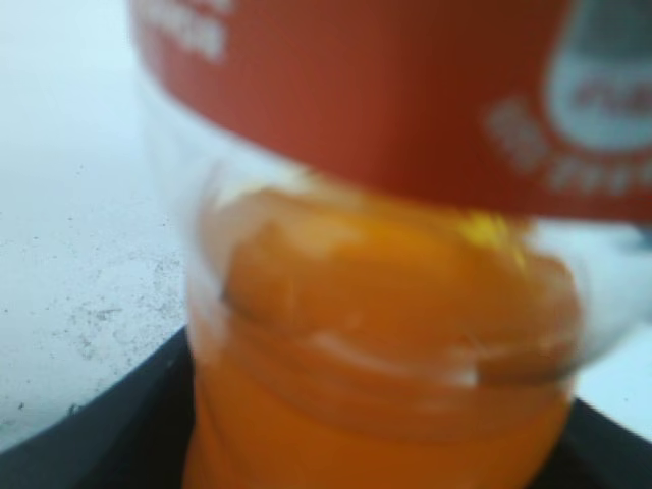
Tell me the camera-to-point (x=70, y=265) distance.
15.3cm
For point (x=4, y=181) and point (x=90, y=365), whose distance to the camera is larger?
point (x=4, y=181)
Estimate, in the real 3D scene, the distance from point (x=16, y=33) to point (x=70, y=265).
16.8cm
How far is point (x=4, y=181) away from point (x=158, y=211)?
5.7cm
